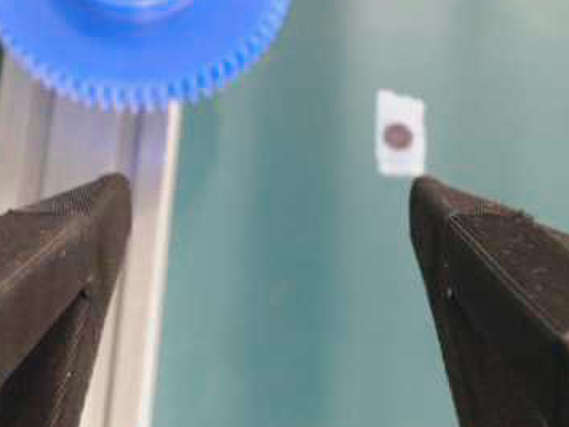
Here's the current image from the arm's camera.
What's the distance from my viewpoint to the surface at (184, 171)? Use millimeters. approx. 362 mm
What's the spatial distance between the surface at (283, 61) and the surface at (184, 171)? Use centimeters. approx. 5.6 cm
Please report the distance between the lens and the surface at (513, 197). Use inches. approx. 14.5 in
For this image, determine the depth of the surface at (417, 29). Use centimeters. approx. 38.3 cm
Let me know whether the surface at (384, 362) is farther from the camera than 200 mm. yes
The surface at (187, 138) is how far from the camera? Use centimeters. approx. 36.6 cm
